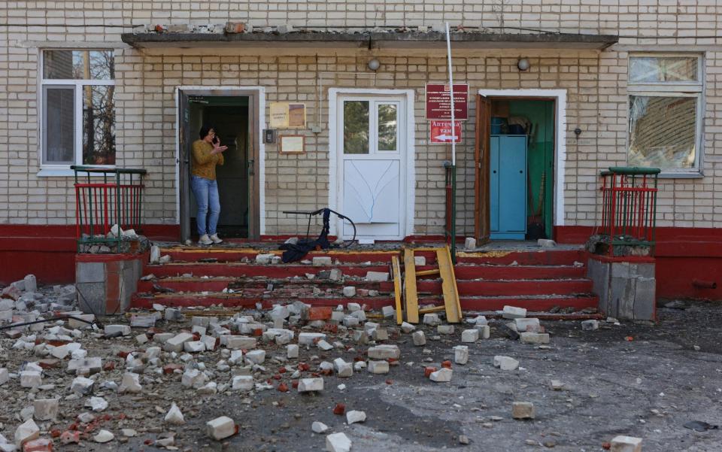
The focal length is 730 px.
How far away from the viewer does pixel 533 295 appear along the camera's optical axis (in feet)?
28.1

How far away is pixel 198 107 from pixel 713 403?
9135 mm

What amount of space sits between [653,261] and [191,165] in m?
6.01

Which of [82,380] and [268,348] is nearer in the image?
[82,380]

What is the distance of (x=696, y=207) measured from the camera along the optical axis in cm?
992

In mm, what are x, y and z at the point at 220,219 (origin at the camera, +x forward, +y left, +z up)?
(13461, 2574, 124)

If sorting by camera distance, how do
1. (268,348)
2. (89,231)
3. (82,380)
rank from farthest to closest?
(89,231), (268,348), (82,380)

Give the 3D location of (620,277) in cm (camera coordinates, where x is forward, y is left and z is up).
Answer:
(819, -289, -58)

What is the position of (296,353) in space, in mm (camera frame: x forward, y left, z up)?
(6383, 560, -1106)

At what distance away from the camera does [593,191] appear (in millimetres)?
10000

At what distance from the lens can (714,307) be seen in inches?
366

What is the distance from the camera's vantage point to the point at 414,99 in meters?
10.0

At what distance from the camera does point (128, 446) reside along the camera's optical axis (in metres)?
4.42

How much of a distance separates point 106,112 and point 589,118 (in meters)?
6.64

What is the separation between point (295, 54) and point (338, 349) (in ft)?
15.6

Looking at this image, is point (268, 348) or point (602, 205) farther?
point (602, 205)

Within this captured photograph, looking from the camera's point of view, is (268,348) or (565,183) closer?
(268,348)

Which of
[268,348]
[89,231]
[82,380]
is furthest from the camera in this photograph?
[89,231]

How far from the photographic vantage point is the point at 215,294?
8.41 m

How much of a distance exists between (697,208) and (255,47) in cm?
633

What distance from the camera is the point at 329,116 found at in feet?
32.9

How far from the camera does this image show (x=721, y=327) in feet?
26.8

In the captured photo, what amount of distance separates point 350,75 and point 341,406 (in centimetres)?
604
